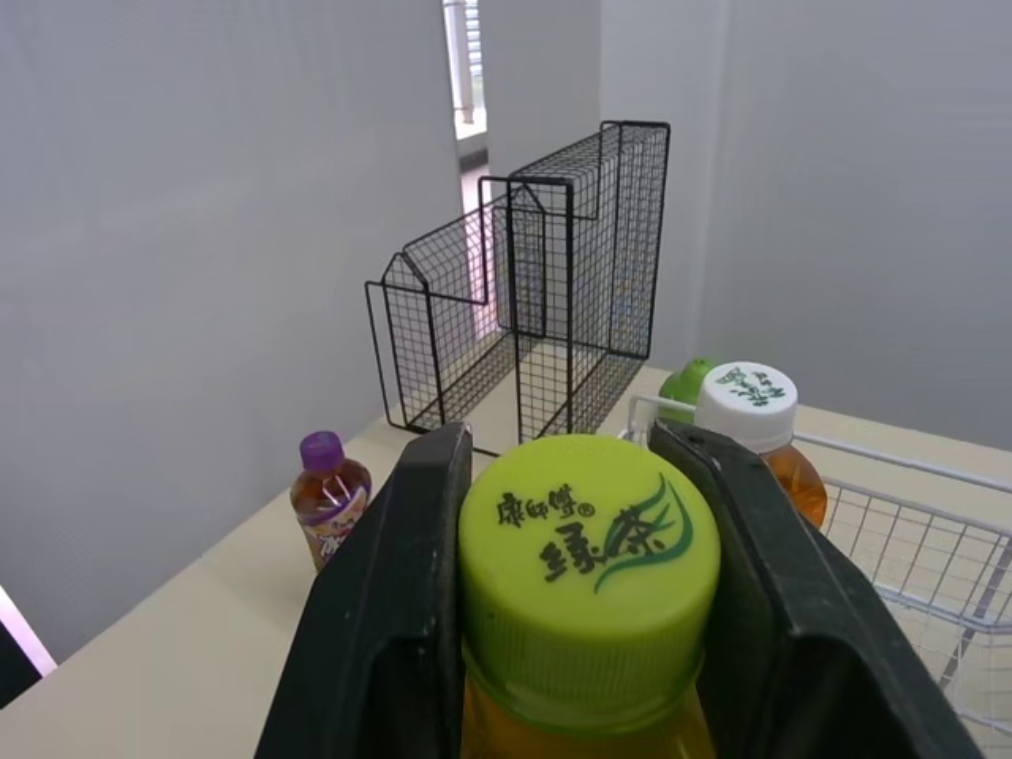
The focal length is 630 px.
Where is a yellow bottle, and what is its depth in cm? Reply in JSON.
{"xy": [592, 544], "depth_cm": 6.8}
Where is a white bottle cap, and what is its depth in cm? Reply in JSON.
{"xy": [747, 399], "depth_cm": 20.1}
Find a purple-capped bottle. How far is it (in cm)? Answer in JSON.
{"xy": [332, 489], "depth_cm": 45.3}
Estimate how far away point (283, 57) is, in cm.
69.2
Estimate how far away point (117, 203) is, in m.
0.590
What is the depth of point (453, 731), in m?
0.060
